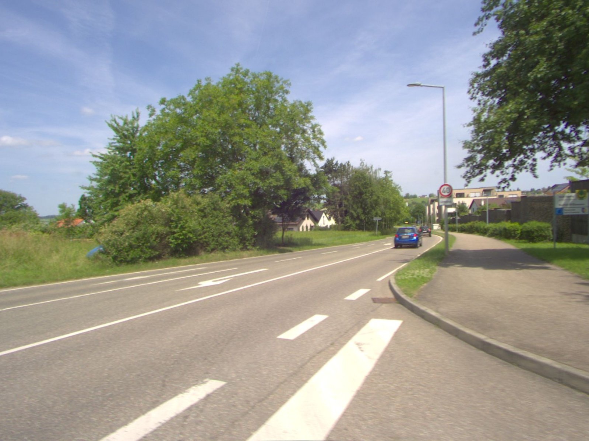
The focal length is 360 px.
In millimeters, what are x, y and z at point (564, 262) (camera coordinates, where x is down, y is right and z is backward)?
(1214, 8151, -10718)

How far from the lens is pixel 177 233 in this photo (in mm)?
16625

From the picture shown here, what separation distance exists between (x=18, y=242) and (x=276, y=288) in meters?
9.94

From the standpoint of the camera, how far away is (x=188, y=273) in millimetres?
12687

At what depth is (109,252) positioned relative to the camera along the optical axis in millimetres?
14127

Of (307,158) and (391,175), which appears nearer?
(307,158)

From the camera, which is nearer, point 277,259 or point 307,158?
point 277,259

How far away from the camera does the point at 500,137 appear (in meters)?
9.74

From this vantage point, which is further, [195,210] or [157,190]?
[157,190]

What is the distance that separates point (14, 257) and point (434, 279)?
44.8 feet

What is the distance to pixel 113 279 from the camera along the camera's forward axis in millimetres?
11264

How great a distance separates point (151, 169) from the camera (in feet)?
72.2

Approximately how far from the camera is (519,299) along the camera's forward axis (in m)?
6.35

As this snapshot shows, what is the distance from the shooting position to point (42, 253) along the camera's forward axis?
13664 mm

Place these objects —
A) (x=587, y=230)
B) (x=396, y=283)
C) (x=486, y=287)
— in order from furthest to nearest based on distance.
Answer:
(x=587, y=230), (x=396, y=283), (x=486, y=287)

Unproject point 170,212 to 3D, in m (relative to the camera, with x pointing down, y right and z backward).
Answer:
(-0.35, -5.72, -16.82)

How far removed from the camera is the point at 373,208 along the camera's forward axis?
70109mm

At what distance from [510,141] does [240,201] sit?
44.2ft

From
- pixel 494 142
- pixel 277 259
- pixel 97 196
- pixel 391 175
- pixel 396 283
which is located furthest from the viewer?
pixel 391 175

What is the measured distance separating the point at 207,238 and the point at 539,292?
49.9 ft

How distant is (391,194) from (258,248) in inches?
2149

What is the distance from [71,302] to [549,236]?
24.9 metres

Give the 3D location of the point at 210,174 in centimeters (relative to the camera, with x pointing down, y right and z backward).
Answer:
(-265, -498, -2152)
